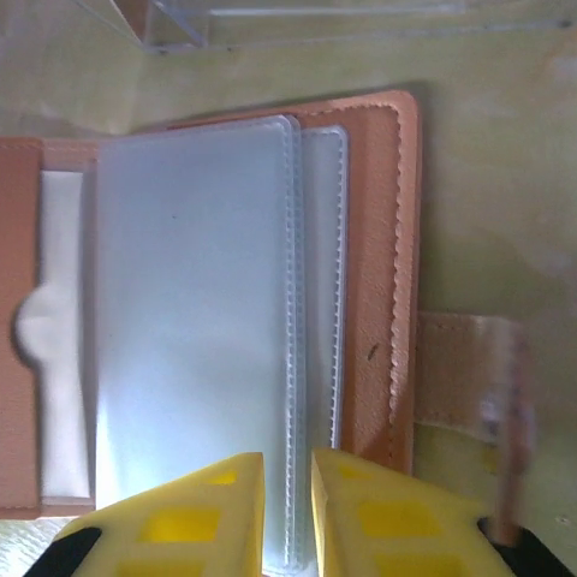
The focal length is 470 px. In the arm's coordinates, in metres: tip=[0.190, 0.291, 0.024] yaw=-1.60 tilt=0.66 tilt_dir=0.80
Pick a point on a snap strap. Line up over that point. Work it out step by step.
Snap strap: at (468, 374)
Where the gripper would land: (294, 467)
Gap right in the picture: about 0.032 m
Gap up in the picture: about 0.020 m
Picture right, in the arm's axes = (cos(yaw), sin(yaw)) = (cos(-1.60), sin(-1.60)) = (-0.029, -1.000)
Picture up, in the arm's axes = (-sin(yaw), cos(yaw)) = (1.000, -0.029)
Move = gap right * picture right + gap up * picture up = 0.032 * (-0.029, -1.000) + 0.020 * (1.000, -0.029) = (0.019, -0.033) m
Goal = tip + move = (0.190, 0.291) + (0.019, -0.033) = (0.209, 0.258) m
Length of the move = sqrt(0.019^2 + (-0.033)^2) = 0.038 m
Lined up before the move (within 0.02 m)? 0.038 >= 0.02, so no
